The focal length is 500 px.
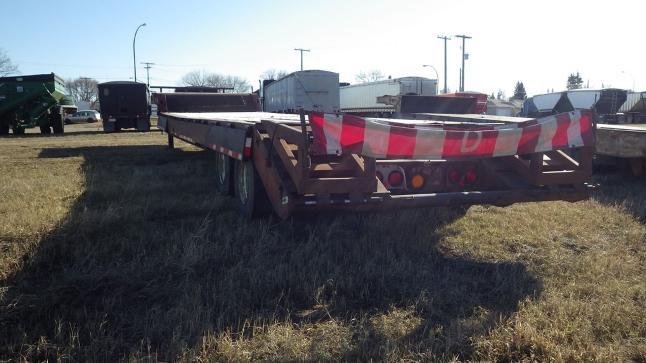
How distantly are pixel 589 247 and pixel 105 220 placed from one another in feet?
16.1

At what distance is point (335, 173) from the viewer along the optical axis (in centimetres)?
395

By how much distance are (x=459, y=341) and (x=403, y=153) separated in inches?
63.1

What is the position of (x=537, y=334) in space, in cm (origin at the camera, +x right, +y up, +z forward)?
(128, -92, 297)

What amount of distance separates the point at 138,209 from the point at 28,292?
234cm

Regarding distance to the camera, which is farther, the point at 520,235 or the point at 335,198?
the point at 520,235

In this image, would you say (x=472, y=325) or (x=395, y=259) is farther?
(x=395, y=259)

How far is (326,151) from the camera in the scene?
373cm

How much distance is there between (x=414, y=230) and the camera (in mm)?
5248

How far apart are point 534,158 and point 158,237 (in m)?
3.61

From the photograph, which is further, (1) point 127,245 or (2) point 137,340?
(1) point 127,245

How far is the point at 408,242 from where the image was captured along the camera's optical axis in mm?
4817

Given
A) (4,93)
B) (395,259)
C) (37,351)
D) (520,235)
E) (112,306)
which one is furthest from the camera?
(4,93)

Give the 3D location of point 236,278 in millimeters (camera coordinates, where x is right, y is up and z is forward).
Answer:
(-663, -743, 3872)

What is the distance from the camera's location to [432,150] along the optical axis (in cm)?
409

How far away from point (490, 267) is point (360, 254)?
1119mm

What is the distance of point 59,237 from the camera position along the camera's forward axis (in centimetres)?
477

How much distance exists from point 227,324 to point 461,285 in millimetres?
1784

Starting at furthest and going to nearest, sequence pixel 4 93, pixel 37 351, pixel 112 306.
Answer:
pixel 4 93 > pixel 112 306 > pixel 37 351

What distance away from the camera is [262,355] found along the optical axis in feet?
9.29

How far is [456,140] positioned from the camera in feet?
13.6

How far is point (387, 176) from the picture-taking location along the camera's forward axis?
14.8 ft

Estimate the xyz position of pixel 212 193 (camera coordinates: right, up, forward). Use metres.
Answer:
(-1.54, -0.17, 7.04)
